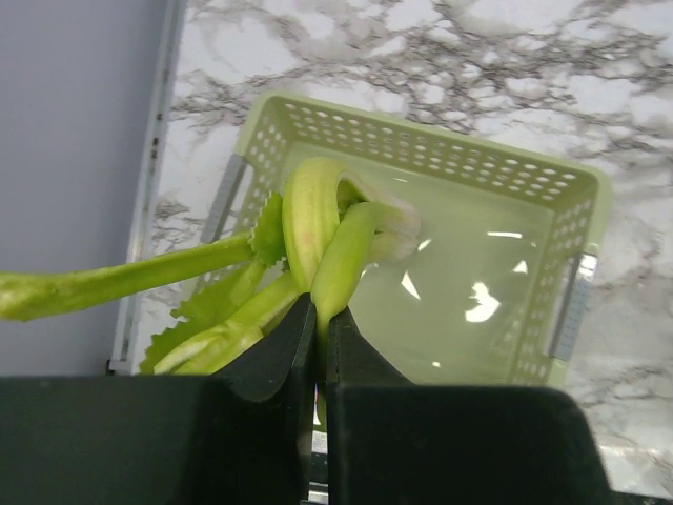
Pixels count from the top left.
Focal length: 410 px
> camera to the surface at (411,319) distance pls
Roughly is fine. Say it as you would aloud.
Thirty-nine centimetres.
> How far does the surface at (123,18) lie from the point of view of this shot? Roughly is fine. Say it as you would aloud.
Forty-seven centimetres.
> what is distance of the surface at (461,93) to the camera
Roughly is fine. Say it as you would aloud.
Forty-two centimetres.
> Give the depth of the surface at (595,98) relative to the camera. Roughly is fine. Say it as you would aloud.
Thirty-nine centimetres.
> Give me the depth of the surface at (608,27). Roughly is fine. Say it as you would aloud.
Forty centimetres.
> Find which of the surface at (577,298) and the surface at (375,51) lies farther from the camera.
The surface at (375,51).
